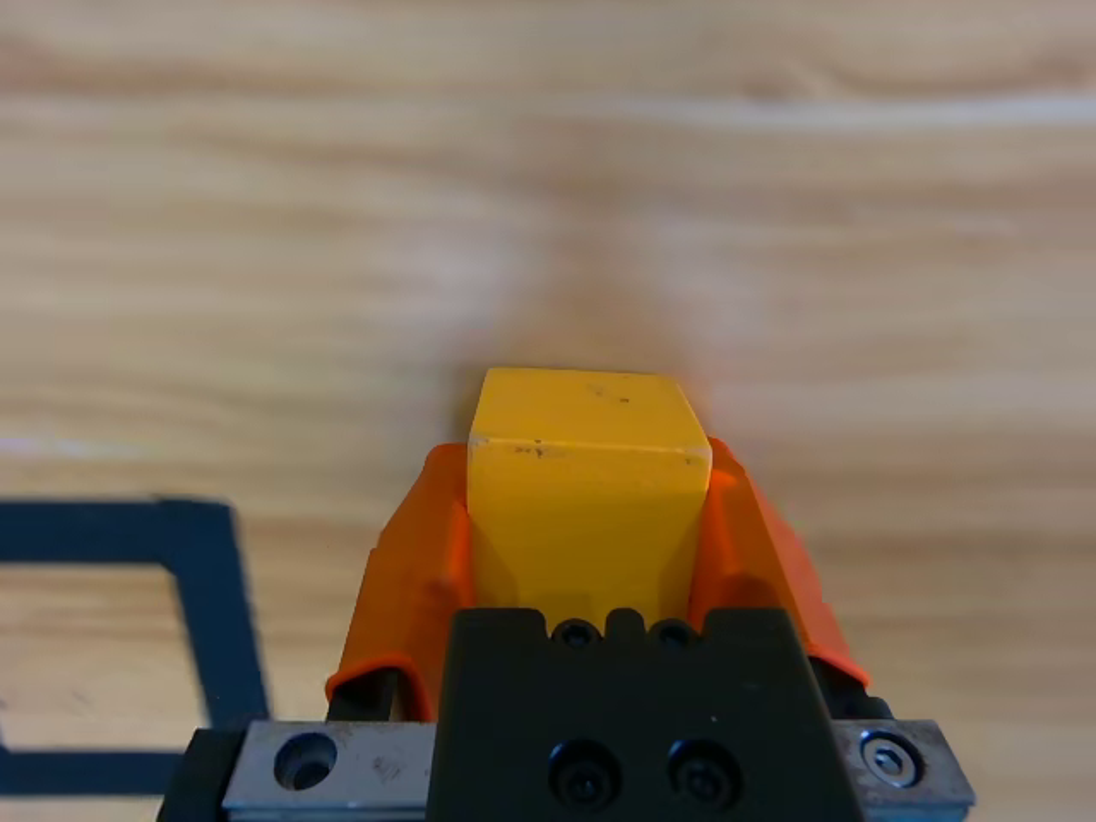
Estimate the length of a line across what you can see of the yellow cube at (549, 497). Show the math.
Actual size ≈ 4.1 cm
Edge pixels: (468, 494), (701, 505)
Size in pixels = sqrt((701 - 468)^2 + (505 - 494)^2) = 233 px
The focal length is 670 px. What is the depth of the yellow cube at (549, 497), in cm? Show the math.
Distance = focal length * actual size / size in pixels = 670 * 4.1 / 233 = 11.8 cm
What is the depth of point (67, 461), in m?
0.157
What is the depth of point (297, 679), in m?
0.180
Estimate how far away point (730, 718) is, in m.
0.070
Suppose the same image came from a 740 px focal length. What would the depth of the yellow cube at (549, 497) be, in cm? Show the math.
Distance = focal length * actual size / size in pixels = 740 * 4.1 / 233 = 13.0 cm
